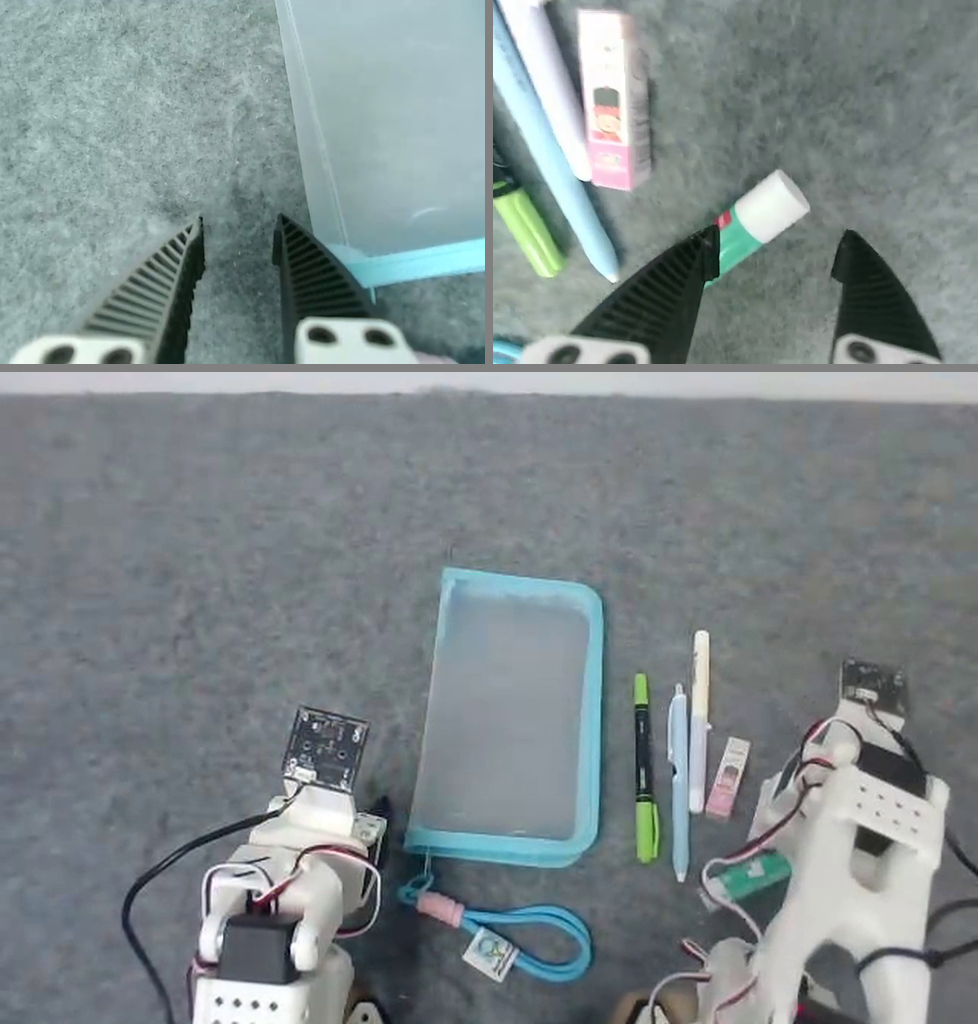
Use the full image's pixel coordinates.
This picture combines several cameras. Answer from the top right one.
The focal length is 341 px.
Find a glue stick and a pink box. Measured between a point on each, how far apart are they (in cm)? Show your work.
Glue stick: pixel (755, 218), depth ≈ 12.7 cm
Pink box: pixel (611, 141), depth ≈ 12.1 cm
Offset across the image ≈ 5.8 cm
Depth offset = 12.7 − 12.1 = 0.6 cm
Total distance = √(offset across the image² + depth offset²) = √(5.8² + 0.6²) = 5.8 cm
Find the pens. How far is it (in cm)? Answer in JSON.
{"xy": [546, 163], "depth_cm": 12.9}
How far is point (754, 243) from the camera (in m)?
0.131
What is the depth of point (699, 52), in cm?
12.1
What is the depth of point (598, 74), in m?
0.110
